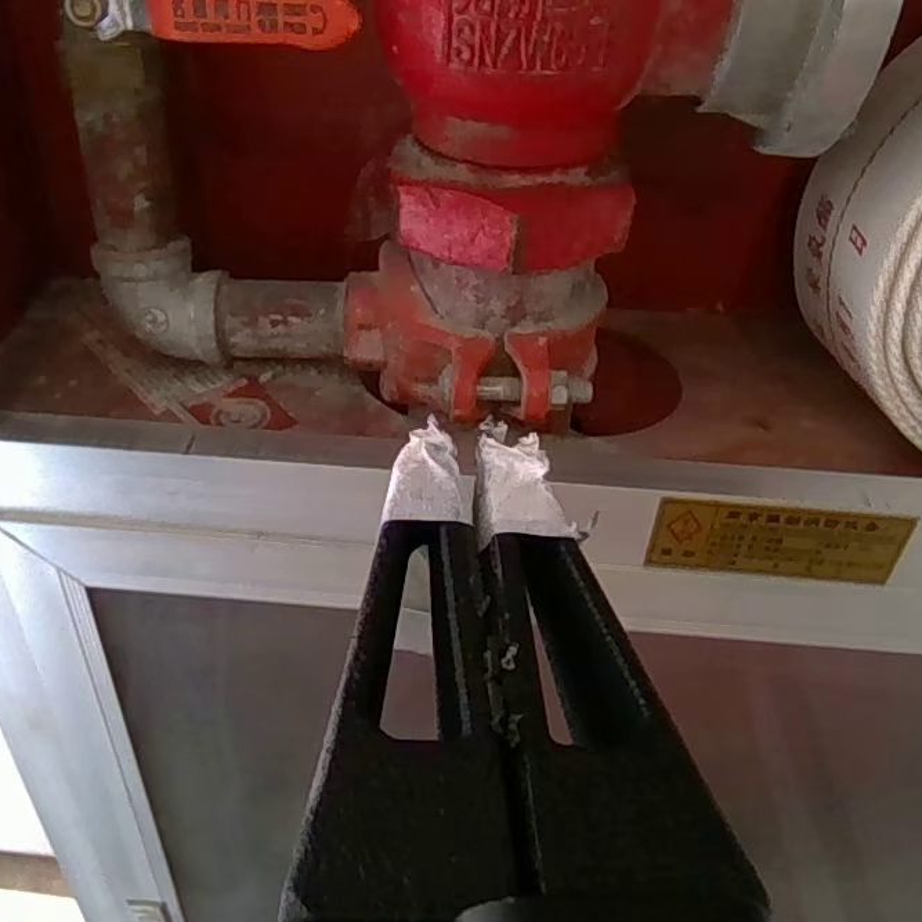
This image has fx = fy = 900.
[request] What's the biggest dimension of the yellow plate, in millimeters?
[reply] 93
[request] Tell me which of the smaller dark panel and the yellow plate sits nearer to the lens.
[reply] yellow plate
